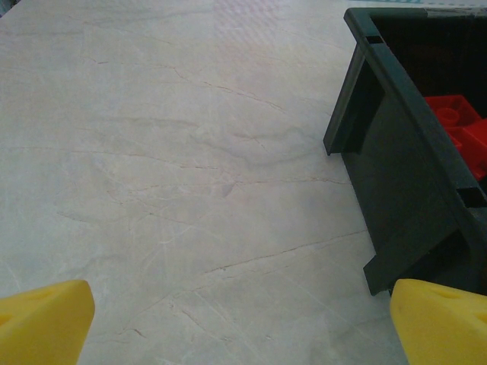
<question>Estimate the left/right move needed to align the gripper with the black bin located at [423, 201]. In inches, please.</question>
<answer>From here, 2.7 in right.</answer>
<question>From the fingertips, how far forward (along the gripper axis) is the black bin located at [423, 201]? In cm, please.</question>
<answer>Around 3.1 cm forward.</answer>
